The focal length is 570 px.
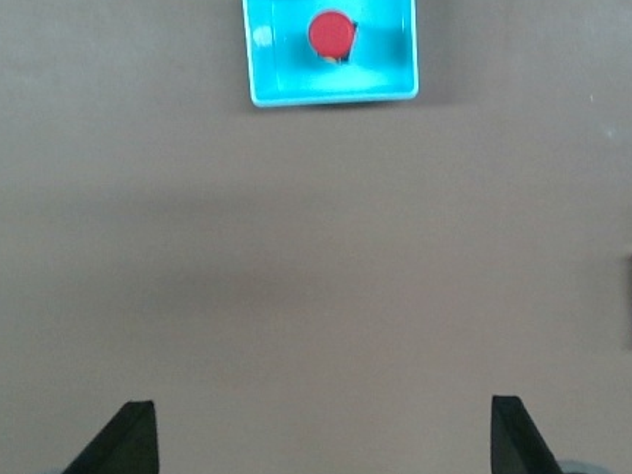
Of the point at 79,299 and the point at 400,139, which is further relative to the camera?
the point at 79,299

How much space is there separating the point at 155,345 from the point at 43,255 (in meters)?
0.154

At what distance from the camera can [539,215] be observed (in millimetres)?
548

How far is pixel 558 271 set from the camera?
559 millimetres

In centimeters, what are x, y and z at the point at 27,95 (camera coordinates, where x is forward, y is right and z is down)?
(58.9, -29.2, -14.4)

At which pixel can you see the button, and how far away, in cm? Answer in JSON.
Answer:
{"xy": [331, 34], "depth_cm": 45.8}

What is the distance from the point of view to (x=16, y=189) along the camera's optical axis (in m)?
0.616

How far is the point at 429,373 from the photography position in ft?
1.987

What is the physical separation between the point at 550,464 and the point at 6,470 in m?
0.750

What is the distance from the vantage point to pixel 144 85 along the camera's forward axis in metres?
0.570

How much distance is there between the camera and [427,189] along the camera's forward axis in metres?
0.556

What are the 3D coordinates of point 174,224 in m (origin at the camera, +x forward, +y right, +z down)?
(0.602, -0.145, -0.014)

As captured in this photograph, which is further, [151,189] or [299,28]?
[151,189]

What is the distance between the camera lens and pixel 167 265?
24.20 inches

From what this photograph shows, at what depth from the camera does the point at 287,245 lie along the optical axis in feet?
1.938

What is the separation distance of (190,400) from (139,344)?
8.3 centimetres

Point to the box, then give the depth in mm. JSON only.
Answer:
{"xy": [391, 28], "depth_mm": 523}

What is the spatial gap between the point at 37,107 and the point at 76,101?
0.043 meters

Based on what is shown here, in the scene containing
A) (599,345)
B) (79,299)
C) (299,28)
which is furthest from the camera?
(79,299)
